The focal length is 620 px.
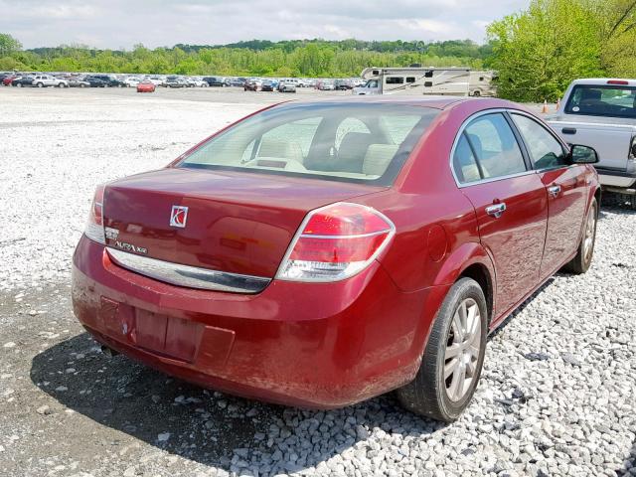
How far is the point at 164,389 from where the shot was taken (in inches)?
139

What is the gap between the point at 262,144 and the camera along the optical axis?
145 inches

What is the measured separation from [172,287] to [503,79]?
47.9 metres

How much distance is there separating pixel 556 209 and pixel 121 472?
132 inches

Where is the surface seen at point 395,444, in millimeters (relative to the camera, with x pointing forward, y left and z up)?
(3035, -379, -1014)

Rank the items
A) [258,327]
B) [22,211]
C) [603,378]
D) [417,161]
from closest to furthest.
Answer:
[258,327]
[417,161]
[603,378]
[22,211]

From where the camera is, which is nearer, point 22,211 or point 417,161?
point 417,161

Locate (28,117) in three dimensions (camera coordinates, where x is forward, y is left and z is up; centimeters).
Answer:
(2744, 1287, 536)

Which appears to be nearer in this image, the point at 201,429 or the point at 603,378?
the point at 201,429

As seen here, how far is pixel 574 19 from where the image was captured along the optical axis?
4347cm

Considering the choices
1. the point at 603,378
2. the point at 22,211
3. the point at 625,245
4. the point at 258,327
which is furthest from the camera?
the point at 22,211

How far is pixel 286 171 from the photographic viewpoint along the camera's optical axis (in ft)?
10.6

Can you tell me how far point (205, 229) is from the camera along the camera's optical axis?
270 cm

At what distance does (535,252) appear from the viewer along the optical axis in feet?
13.6

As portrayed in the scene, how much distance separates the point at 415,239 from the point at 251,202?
0.75 meters

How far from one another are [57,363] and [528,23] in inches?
1909

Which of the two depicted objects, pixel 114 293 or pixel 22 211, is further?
pixel 22 211

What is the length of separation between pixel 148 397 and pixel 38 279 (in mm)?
2552

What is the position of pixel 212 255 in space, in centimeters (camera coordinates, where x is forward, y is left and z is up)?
(268, 46, -8)

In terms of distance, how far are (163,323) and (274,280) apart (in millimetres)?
598

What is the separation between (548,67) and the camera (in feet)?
147

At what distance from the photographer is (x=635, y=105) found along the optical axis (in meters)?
9.39

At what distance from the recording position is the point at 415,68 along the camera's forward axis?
144ft
